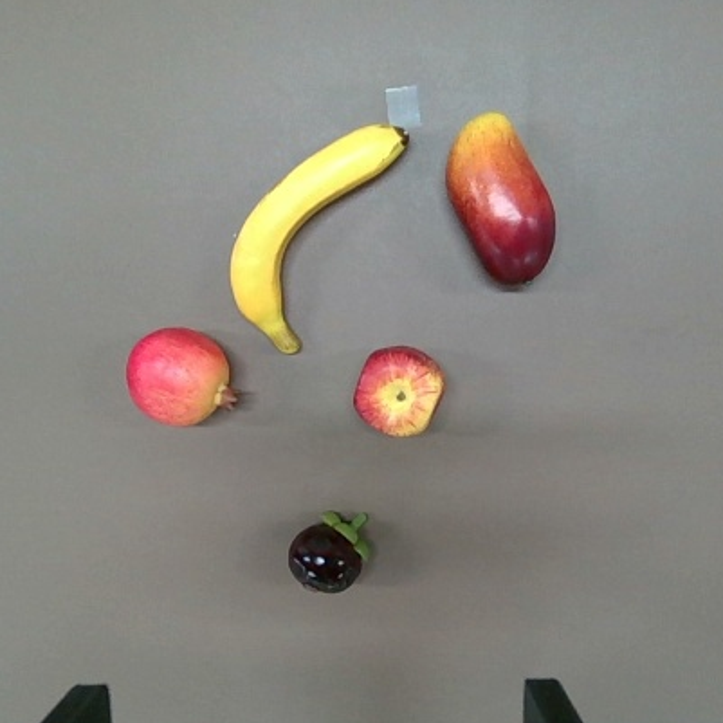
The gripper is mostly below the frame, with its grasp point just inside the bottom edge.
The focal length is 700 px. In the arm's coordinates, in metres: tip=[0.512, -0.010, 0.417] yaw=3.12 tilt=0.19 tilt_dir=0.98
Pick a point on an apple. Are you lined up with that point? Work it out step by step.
Apple: at (399, 390)
Where the gripper would land: (402, 396)
Offset right in the picture ≈ -0.002 m
Offset up in the picture ≈ 0.004 m
Picture right, in the arm's axes = (cos(yaw), sin(yaw)) = (cos(3.12), sin(3.12)) = (-1.000, 0.022)
Picture up, in the arm's axes = (-sin(yaw), cos(yaw)) = (-0.022, -1.000)
Move = offset right × picture right + offset up × picture up = -0.002 × (-1.000, 0.022) + 0.004 × (-0.022, -1.000) = (0.002, -0.004) m
Goal = tip + move = (0.512, -0.010) + (0.002, -0.004) = (0.514, -0.014) m
Length of the move = √(0.002² + (-0.004)²) = 0.004 m
Lined up (within 0.02 m)? 0.004 < 0.02, so yes
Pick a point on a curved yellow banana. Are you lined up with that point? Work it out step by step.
Curved yellow banana: at (354, 159)
Where the gripper would land: (402, 396)
Offset right in the picture ≈ -0.035 m
Offset up in the picture ≈ 0.168 m
Picture right, in the arm's axes = (cos(yaw), sin(yaw)) = (cos(3.12), sin(3.12)) = (-1.000, 0.022)
Picture up, in the arm's axes = (-sin(yaw), cos(yaw)) = (-0.022, -1.000)
Move = offset right × picture right + offset up × picture up = -0.035 × (-1.000, 0.022) + 0.168 × (-0.022, -1.000) = (0.031, -0.169) m
Goal = tip + move = (0.512, -0.010) + (0.031, -0.169) = (0.543, -0.179) m
Length of the move = √(0.031² + (-0.169)²) = 0.172 m
Lined up (within 0.02 m)? 0.172 ≥ 0.02, so no
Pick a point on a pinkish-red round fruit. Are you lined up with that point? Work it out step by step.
Pinkish-red round fruit: at (177, 370)
Where the gripper would land: (402, 396)
Offset right in the picture ≈ -0.166 m
Offset up in the picture ≈ 0.020 m
Picture right, in the arm's axes = (cos(yaw), sin(yaw)) = (cos(3.12), sin(3.12)) = (-1.000, 0.022)
Picture up, in the arm's axes = (-sin(yaw), cos(yaw)) = (-0.022, -1.000)
Move = offset right × picture right + offset up × picture up = -0.166 × (-1.000, 0.022) + 0.020 × (-0.022, -1.000) = (0.166, -0.024) m
Goal = tip + move = (0.512, -0.010) + (0.166, -0.024) = (0.678, -0.034) m
Length of the move = √(0.166² + (-0.024)²) = 0.168 m
Lined up (within 0.02 m)? 0.168 ≥ 0.02, so no
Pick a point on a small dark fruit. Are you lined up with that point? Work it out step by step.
Small dark fruit: at (330, 550)
Where the gripper would land: (402, 396)
Offset right in the picture ≈ -0.059 m
Offset up in the picture ≈ -0.129 m
Picture right, in the arm's axes = (cos(yaw), sin(yaw)) = (cos(3.12), sin(3.12)) = (-1.000, 0.022)
Picture up, in the arm's axes = (-sin(yaw), cos(yaw)) = (-0.022, -1.000)
Move = offset right × picture right + offset up × picture up = -0.059 × (-1.000, 0.022) + (-0.129) × (-0.022, -1.000) = (0.062, 0.128) m
Goal = tip + move = (0.512, -0.010) + (0.062, 0.128) = (0.574, 0.118) m
Length of the move = √(0.062² + 0.128²) = 0.142 m
Lined up (within 0.02 m)? 0.142 ≥ 0.02, so no
